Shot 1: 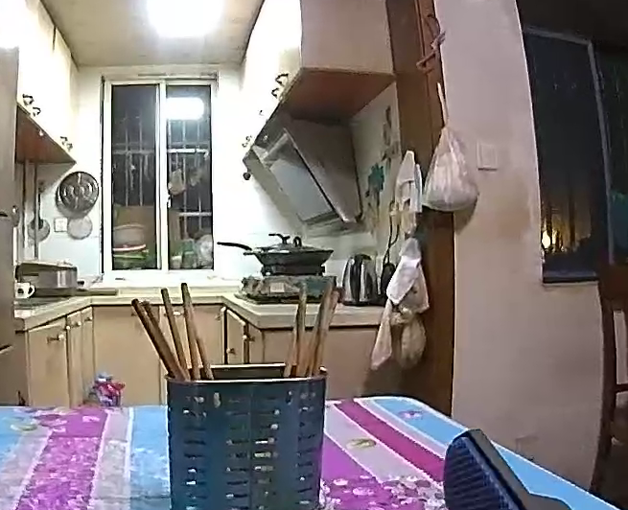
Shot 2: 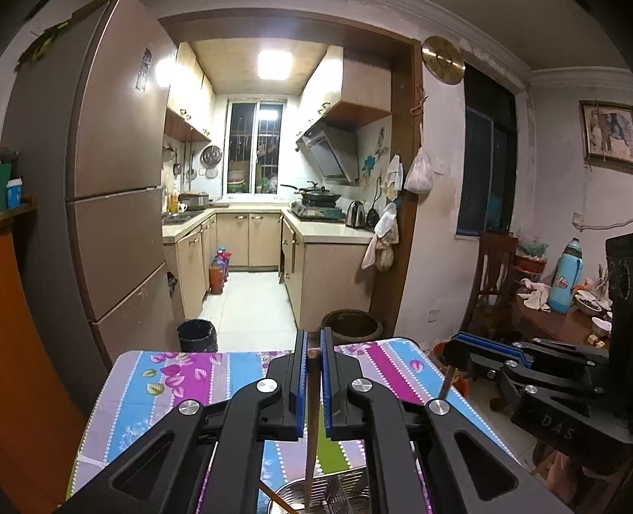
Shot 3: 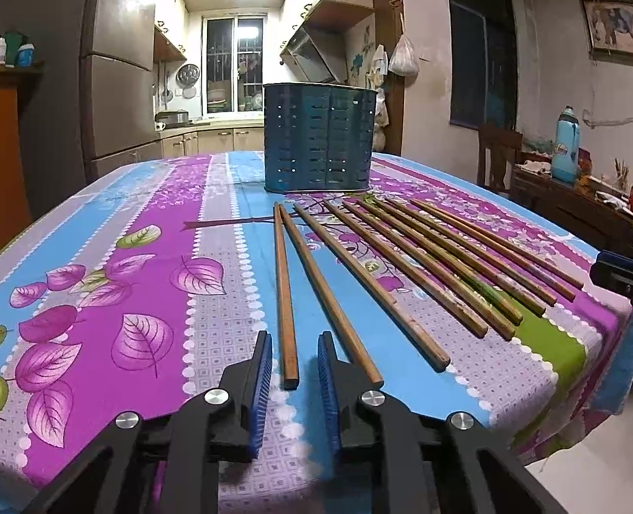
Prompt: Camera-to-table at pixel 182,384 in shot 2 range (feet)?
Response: 1.4

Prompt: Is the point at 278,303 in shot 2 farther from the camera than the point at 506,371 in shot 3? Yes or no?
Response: Yes

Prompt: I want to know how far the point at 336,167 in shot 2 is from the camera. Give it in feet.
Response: 7.3

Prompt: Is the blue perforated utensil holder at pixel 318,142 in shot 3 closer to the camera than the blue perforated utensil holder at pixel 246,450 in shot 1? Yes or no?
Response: Yes

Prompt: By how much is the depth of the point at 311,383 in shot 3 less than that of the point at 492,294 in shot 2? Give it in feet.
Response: 4.8

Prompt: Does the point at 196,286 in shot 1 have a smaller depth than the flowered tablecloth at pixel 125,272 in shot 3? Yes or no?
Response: No

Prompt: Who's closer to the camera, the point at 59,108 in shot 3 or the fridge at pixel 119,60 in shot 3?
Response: point at 59,108 in shot 3

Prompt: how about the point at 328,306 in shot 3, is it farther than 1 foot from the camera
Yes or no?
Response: No

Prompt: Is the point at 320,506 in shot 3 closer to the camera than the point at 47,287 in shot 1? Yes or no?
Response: Yes

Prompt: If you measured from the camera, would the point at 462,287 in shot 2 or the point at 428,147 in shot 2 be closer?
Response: point at 428,147 in shot 2

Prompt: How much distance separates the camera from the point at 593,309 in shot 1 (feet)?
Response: 6.5

